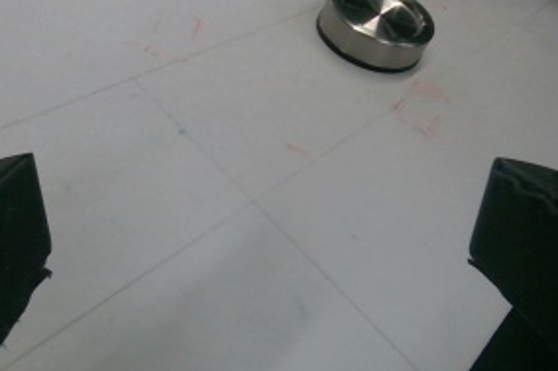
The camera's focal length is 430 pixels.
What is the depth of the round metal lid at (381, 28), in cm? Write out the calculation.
Real size ≈ 6.6 cm
Edge pixels: (327, 1), (423, 49)
Apparent size = √((423 - 327)² + (49 - 1)²) = 107 px
Depth = focal length · real size / apparent size = 430 · 6.6 / 107 = 26.5 cm
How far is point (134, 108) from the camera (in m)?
0.207
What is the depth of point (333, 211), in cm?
19.7
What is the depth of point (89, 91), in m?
0.207
